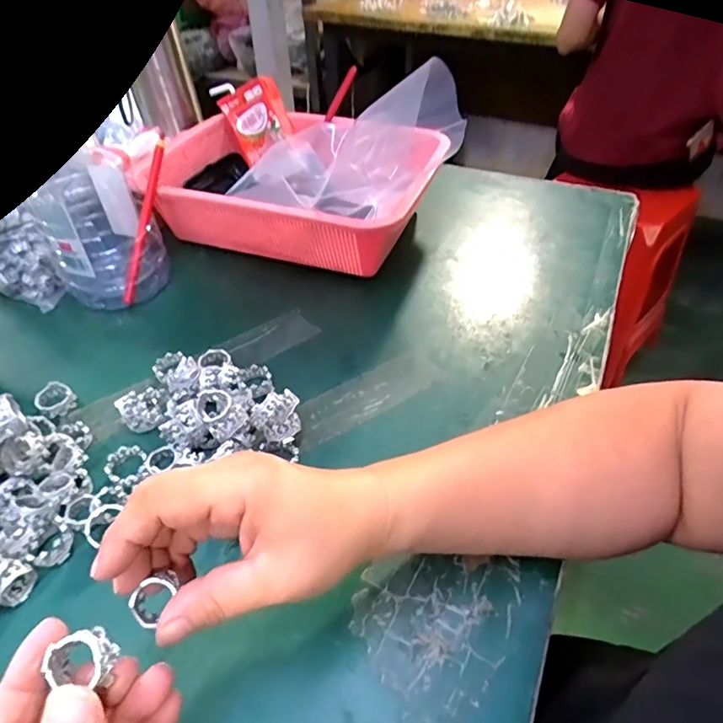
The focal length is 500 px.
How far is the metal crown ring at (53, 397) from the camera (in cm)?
40.0
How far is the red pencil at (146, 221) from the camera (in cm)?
48.4
